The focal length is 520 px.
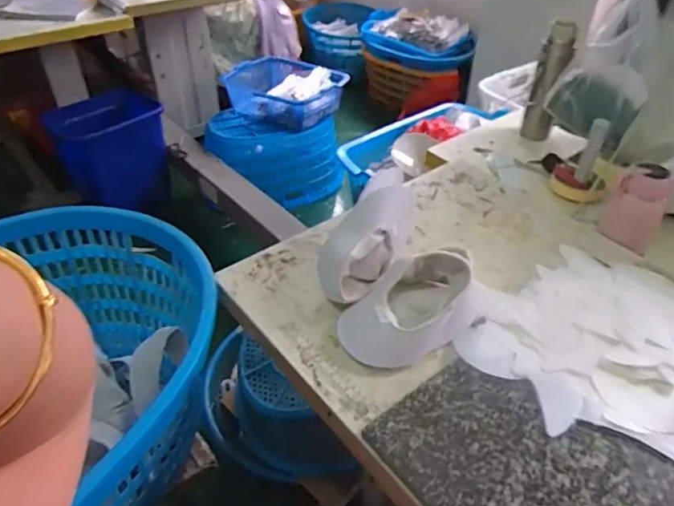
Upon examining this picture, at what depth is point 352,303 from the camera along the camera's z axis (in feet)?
2.249

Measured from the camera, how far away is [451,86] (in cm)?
269.8

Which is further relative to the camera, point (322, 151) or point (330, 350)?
point (322, 151)

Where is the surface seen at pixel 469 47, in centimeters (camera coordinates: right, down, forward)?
(65.8, -101.7, 259.8)

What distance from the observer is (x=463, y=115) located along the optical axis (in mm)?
1503

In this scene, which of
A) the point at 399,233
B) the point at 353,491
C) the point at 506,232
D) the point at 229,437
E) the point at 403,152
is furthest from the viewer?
the point at 229,437

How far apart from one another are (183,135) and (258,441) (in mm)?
1308

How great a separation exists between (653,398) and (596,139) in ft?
1.582

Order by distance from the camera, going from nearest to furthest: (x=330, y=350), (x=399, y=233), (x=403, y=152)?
(x=330, y=350)
(x=399, y=233)
(x=403, y=152)

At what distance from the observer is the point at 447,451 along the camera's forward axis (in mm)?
539

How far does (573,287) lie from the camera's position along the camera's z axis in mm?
708

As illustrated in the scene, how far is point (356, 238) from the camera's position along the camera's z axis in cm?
69.5

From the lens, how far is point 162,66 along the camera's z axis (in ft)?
7.366

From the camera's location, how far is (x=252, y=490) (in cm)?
123.2

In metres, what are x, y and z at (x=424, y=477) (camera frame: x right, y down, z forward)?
(0.086, 0.221, 0.517)

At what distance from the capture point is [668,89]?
0.904 m

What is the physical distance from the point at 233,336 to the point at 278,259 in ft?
2.500

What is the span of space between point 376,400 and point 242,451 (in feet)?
2.736

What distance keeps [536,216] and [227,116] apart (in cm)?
158.7

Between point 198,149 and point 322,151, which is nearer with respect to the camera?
point 198,149

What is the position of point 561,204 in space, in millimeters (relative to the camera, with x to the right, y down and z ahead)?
(395, -85, 924)

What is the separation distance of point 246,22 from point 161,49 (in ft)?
1.451

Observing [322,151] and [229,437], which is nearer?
[229,437]
